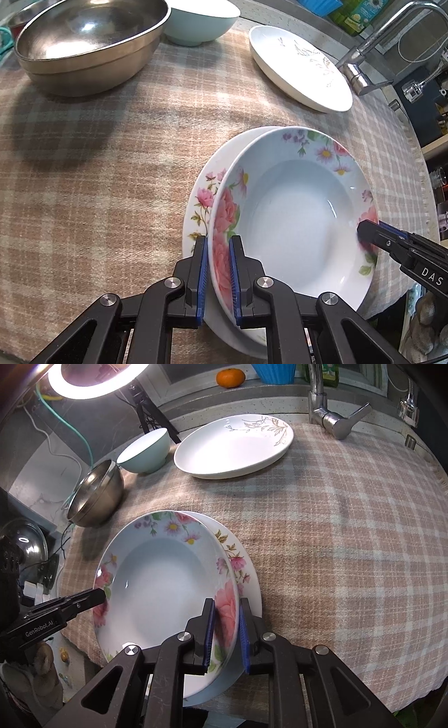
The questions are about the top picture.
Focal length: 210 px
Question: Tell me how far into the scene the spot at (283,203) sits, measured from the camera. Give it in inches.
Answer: 7

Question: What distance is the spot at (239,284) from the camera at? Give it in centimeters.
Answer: 8

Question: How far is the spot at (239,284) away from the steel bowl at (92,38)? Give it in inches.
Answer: 10

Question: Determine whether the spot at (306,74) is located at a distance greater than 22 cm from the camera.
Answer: yes

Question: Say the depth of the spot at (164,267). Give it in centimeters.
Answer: 14

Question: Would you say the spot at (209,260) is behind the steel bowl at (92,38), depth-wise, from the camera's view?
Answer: no

